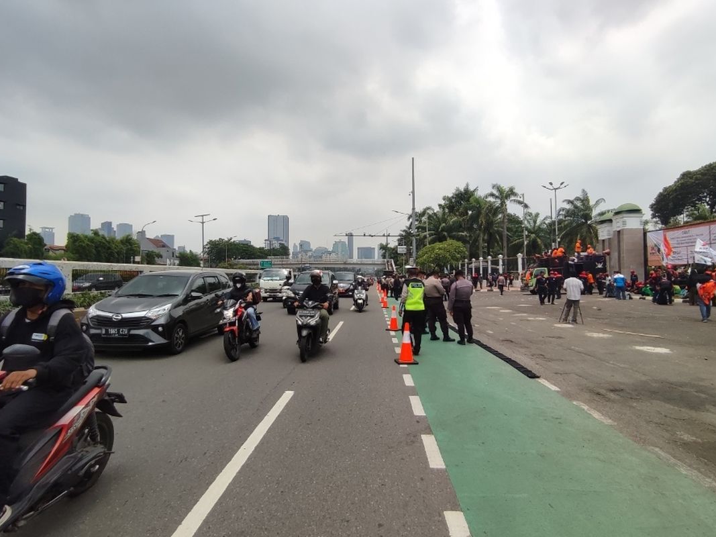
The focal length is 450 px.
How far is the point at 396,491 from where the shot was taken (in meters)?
3.43

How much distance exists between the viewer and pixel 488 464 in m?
3.90

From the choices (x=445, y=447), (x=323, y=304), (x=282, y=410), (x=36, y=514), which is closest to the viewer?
(x=36, y=514)

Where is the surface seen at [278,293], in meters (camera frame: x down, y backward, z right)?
(1.37, -24.89, -4.41)

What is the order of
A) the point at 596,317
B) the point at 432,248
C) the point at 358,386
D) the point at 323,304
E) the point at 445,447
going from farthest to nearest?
1. the point at 432,248
2. the point at 596,317
3. the point at 323,304
4. the point at 358,386
5. the point at 445,447

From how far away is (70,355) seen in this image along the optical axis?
297 cm

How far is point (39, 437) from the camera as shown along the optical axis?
2.84 m

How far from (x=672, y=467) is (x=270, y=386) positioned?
15.9ft

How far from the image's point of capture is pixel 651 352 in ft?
30.3

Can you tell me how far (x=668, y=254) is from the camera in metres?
26.5

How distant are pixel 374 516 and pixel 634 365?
704 cm

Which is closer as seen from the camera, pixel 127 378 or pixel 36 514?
pixel 36 514

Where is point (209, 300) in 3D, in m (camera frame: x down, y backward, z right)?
(0.75, -10.57, -3.49)

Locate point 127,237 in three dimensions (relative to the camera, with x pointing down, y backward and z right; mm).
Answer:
(-4491, -65184, -33198)

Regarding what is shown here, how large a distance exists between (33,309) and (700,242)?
84.1 ft

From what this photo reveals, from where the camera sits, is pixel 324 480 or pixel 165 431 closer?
pixel 324 480

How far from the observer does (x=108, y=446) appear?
3.67m

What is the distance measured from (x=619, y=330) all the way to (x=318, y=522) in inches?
485

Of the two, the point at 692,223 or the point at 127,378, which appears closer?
the point at 127,378

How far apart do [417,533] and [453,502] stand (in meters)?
0.52

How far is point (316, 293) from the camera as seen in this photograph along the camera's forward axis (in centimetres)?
916

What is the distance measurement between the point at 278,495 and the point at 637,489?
2792 millimetres

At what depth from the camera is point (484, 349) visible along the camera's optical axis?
389 inches
